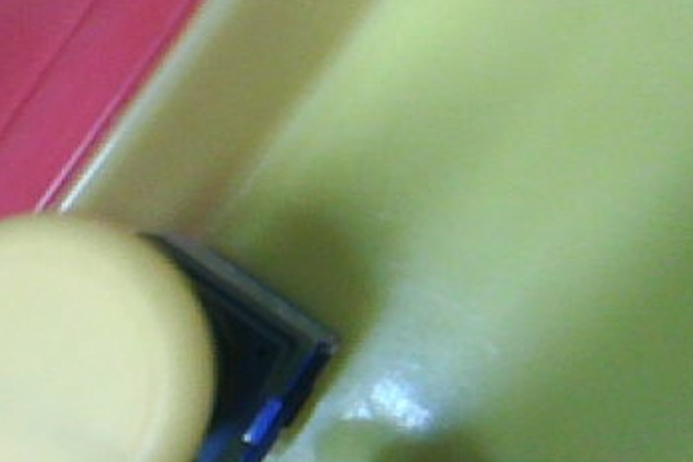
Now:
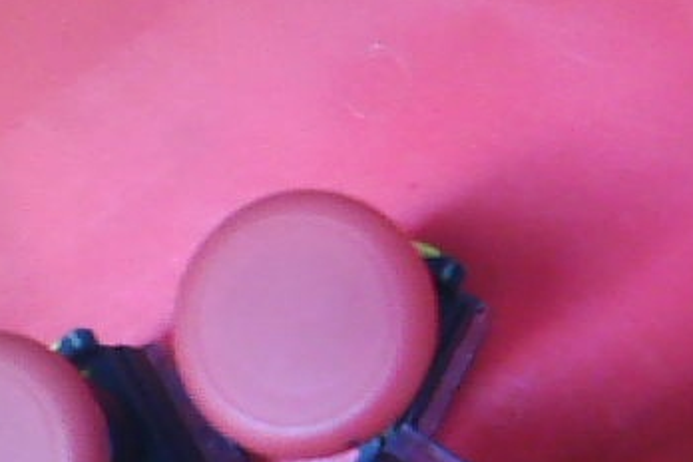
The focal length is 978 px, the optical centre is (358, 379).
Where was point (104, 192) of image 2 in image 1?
out of view
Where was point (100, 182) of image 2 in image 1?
out of view
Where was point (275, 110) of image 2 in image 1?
out of view
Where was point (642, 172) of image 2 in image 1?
out of view
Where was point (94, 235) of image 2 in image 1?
out of view
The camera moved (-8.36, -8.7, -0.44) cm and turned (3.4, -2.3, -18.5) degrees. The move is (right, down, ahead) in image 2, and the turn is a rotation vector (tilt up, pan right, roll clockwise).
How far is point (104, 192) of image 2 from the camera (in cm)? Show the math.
Match in image 1: out of view, so can't triangulate
Depth by eye: about 22.4 cm
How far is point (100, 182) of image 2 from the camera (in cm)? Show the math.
Match in image 1: out of view, so can't triangulate
Depth by eye: about 22.4 cm
